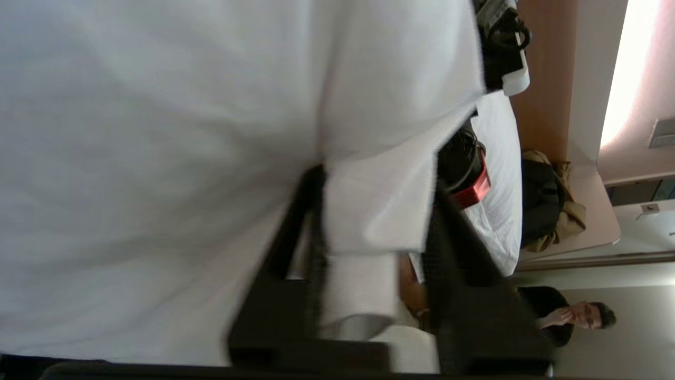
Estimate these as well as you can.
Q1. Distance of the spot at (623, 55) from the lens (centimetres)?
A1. 126.3 centimetres from the camera.

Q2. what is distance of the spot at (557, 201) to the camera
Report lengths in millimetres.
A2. About 1376 millimetres.

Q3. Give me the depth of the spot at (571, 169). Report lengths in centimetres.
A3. It's roughly 167.0 centimetres from the lens.

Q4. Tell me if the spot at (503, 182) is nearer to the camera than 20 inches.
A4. nope

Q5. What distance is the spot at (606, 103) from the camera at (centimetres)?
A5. Somewhere near 130.0 centimetres.

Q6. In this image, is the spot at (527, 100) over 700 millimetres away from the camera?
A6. yep

